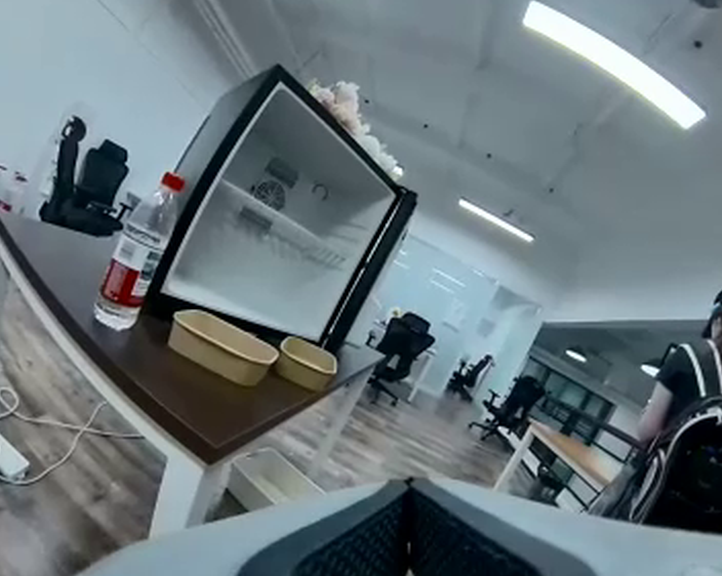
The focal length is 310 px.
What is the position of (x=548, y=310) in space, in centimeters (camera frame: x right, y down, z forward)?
(314.1, 32.5, 461.8)

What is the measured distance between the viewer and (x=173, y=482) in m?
0.313

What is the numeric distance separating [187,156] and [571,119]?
378.8 centimetres

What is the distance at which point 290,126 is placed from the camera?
0.654m

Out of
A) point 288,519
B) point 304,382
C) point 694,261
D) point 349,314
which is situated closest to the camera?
point 288,519

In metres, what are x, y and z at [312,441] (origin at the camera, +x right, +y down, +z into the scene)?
(-0.336, 0.989, 1.875)

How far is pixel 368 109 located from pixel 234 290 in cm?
481.4

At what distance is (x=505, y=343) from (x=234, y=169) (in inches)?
203.78

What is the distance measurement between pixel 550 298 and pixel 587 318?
0.961 meters

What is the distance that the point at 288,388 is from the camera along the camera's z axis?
0.523 meters

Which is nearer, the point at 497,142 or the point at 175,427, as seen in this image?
the point at 175,427

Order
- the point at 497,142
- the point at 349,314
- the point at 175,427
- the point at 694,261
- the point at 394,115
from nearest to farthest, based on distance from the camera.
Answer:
the point at 175,427, the point at 349,314, the point at 694,261, the point at 497,142, the point at 394,115

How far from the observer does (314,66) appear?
168.42 inches

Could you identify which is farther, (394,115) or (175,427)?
(394,115)

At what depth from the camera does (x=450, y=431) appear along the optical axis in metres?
3.456

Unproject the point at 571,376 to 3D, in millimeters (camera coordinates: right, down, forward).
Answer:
(3476, 1420, 4280)

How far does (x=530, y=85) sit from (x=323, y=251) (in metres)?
3.410

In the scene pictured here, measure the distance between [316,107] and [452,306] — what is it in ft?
15.595

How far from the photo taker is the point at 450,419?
3.954 m

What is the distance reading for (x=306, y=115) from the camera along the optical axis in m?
0.593

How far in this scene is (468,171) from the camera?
15.564 feet

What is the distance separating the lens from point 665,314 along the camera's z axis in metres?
2.314

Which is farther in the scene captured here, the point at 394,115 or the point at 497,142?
the point at 394,115
